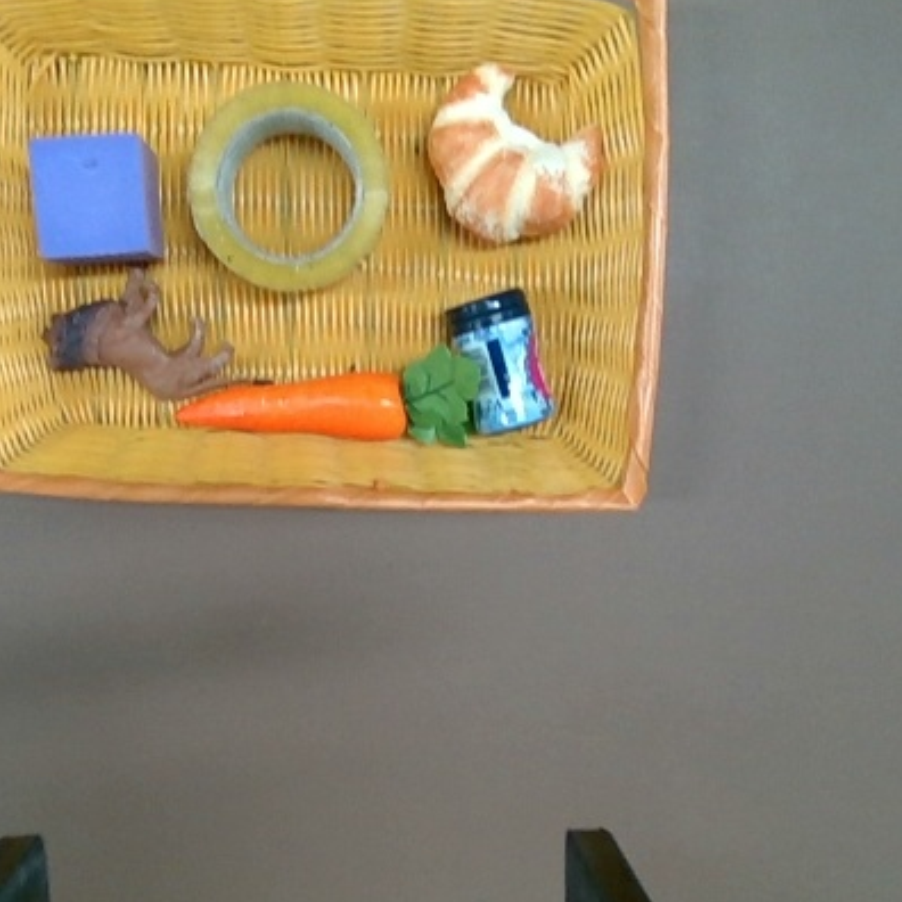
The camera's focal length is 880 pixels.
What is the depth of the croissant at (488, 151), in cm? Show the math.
Real size ~ 9.4 cm
Edge pixels: (435, 119), (580, 206)
Size in pixels = sqrt((580 - 435)**2 + (206 - 119)**2) = 169 px
Distance from the camera = focal length * real size / size in pixels = 880 * 9.4 / 169 = 48.9 cm
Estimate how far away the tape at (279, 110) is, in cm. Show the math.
Real size ~ 11.0 cm
Edge pixels: (289, 83), (289, 290)
Size in pixels = 290 - 83 = 207 px
Distance from the camera = focal length * real size / size in pixels = 880 * 11.0 / 207 = 46.8 cm
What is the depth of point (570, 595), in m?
0.576
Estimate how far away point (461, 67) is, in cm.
50.9
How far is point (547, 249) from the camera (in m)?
0.533
